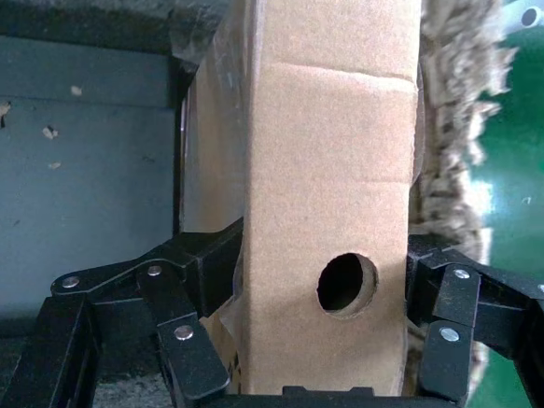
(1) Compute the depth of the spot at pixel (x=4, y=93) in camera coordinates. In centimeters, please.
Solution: Approx. 28.8 centimeters
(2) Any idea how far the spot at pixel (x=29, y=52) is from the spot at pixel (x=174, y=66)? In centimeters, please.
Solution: Approx. 10.0 centimeters
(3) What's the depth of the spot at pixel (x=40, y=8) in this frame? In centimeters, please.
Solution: Approx. 23.9 centimeters
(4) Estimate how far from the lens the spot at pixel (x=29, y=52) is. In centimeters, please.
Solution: Approx. 28.7 centimeters
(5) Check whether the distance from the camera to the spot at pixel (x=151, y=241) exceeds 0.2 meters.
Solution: Yes
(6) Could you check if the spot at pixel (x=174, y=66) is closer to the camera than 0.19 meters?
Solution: No
